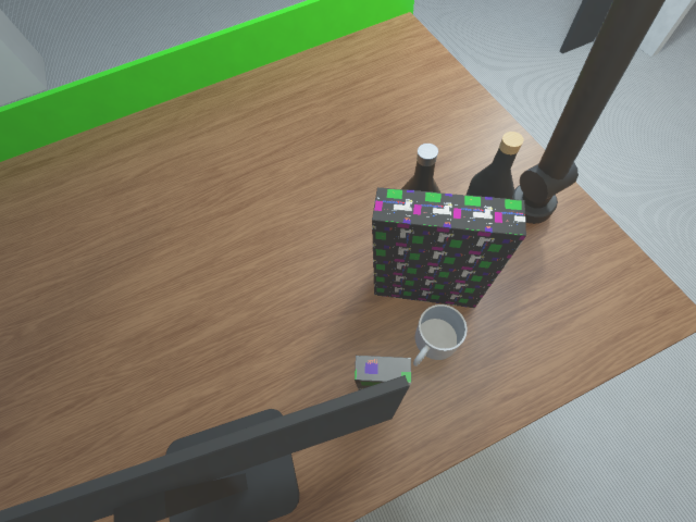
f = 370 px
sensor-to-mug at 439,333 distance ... 0.727 m
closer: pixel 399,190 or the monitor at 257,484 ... pixel 399,190
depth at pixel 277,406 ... 0.693 m
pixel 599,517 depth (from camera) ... 1.290 m
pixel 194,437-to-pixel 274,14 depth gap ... 0.368 m
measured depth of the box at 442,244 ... 0.542 m
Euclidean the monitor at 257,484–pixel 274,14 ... 1.153 m
